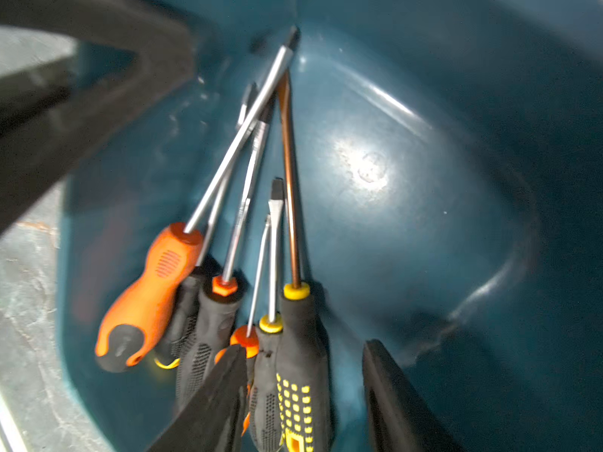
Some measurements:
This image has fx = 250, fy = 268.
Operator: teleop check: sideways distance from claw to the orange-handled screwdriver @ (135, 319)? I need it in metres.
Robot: Left 0.089 metres.
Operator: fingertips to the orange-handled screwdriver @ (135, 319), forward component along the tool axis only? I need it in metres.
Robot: 0.034 metres.
